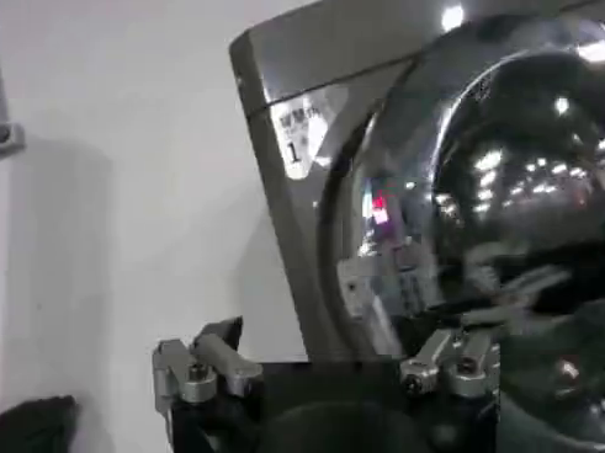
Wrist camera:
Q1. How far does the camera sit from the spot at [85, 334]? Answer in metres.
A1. 1.51 m.

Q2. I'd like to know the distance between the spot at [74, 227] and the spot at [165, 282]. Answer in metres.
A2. 0.42 m.

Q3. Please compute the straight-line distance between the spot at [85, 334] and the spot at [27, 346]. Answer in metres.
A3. 0.25 m.

